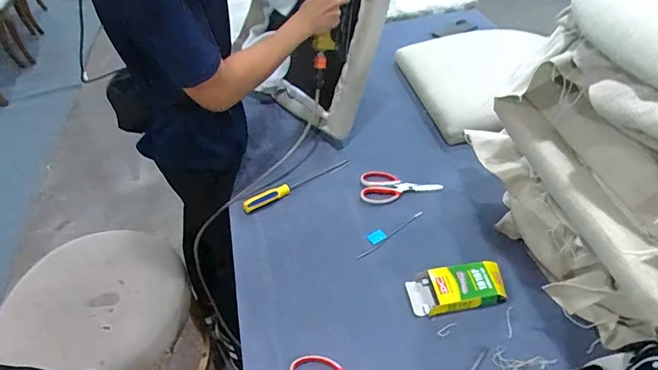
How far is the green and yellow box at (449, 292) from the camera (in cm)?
83.7
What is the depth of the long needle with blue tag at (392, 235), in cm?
96.5
